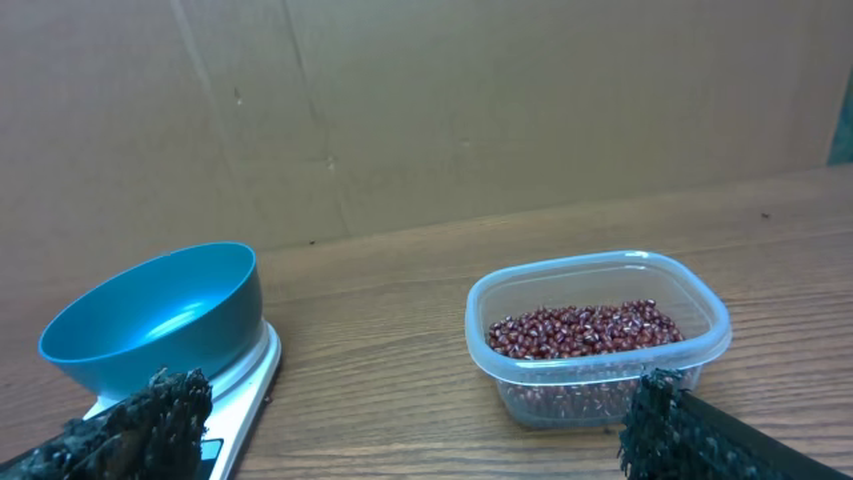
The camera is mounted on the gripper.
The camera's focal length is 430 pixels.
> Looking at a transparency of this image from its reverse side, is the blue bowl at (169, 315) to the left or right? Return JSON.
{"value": "right"}
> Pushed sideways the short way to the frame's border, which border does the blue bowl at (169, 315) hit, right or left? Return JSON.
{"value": "left"}
